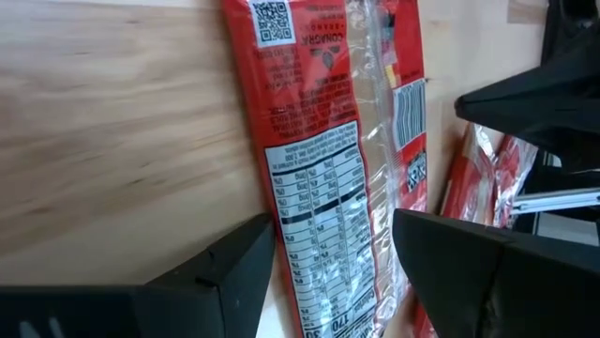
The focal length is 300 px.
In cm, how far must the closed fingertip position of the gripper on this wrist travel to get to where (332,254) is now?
1.5

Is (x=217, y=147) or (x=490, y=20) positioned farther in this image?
(x=490, y=20)

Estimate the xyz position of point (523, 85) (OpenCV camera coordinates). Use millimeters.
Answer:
(118, -46, 160)

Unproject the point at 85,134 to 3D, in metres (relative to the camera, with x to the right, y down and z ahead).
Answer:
(-0.051, -0.009, 0.070)

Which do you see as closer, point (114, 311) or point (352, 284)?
point (114, 311)

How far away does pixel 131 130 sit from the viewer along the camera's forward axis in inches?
3.07

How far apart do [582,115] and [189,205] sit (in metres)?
0.187

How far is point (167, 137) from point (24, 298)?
0.055 m

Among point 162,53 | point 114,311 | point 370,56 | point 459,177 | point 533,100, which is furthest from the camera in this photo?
point 459,177

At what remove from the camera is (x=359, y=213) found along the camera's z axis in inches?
4.90

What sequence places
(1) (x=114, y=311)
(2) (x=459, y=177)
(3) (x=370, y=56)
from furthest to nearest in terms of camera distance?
1. (2) (x=459, y=177)
2. (3) (x=370, y=56)
3. (1) (x=114, y=311)

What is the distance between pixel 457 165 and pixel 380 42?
14.4 cm

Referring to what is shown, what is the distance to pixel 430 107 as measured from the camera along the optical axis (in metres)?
0.194

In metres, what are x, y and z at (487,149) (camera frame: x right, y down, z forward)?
(0.153, -0.018, 0.249)

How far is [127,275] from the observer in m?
0.082

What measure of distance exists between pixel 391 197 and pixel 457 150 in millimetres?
126

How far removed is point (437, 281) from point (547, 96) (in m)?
0.141

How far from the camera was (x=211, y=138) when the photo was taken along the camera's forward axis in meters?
0.096

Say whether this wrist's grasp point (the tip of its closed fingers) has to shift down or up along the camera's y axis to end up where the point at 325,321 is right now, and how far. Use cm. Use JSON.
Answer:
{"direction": "down", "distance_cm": 4.2}

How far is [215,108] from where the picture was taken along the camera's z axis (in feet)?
0.310

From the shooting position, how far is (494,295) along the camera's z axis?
0.053 metres

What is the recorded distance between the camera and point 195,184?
0.094 metres

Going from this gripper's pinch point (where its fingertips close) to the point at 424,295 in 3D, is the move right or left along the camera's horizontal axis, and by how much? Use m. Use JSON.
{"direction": "right", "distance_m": 0.024}

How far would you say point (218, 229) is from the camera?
103 mm

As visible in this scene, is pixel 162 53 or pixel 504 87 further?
pixel 504 87

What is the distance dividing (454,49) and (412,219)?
172 millimetres

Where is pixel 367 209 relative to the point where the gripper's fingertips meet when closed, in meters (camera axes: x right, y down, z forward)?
(0.017, -0.003, 0.018)
